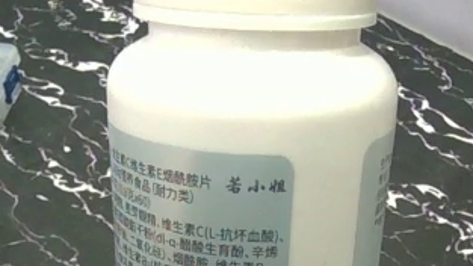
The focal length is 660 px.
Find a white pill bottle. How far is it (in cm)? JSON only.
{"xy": [250, 91], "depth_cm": 9.2}
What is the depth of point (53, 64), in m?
0.640
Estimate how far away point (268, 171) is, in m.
0.095
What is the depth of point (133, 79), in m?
0.098
